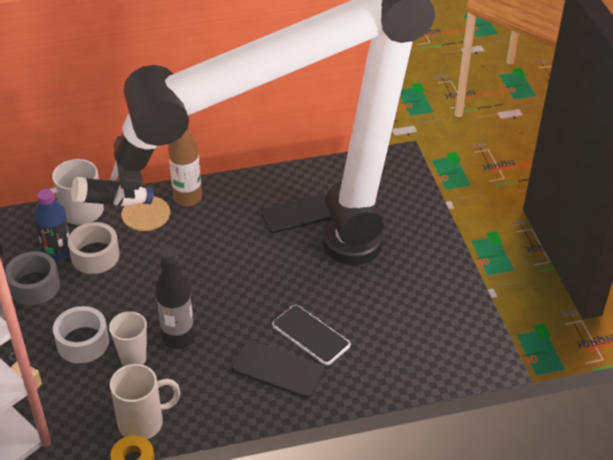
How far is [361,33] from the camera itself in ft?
5.981

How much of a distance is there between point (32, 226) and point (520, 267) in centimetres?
168.1

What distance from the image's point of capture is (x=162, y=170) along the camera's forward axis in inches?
106.17

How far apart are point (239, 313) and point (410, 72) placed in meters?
2.191

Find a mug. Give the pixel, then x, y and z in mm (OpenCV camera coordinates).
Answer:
[142,410], at (-274, 301, 1857)

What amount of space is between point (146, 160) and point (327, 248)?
1.577ft

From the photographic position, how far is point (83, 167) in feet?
7.491

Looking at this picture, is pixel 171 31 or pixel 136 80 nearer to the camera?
pixel 136 80

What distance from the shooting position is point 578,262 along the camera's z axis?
3.242 metres

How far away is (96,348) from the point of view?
2.021 m

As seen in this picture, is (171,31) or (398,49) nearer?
(398,49)

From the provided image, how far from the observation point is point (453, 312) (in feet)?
6.960

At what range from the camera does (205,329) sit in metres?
2.089

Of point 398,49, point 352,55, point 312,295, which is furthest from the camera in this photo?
point 352,55

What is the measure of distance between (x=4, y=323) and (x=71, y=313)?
35.3cm

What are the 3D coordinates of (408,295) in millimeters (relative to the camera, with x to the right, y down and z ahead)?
(197, 127, 2151)

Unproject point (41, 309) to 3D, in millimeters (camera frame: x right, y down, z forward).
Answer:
(-505, 151, 2122)

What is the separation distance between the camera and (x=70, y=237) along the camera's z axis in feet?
7.183
